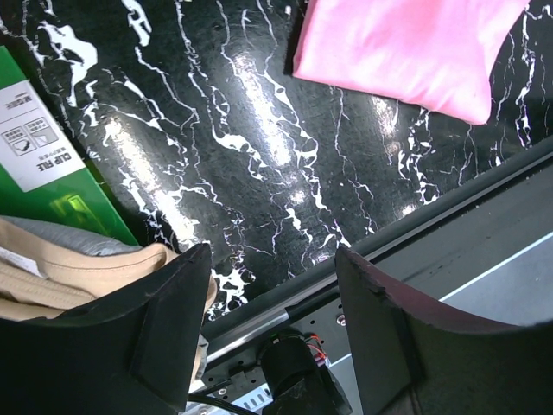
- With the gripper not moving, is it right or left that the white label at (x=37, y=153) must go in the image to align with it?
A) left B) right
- B) right
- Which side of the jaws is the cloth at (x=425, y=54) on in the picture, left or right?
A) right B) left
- A) right
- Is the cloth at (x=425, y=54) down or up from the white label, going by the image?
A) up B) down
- A) up
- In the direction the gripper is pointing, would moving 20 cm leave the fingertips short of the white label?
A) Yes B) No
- B) No
